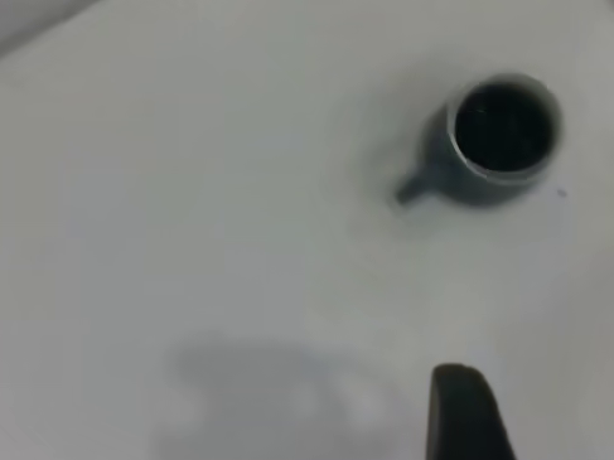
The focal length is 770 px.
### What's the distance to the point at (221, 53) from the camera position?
It's 0.627 meters away.

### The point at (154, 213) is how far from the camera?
It's roughly 0.607 meters from the lens.

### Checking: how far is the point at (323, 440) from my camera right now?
Close to 0.577 meters.

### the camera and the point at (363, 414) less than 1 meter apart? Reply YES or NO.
YES

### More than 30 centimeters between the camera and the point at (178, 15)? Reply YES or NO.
YES

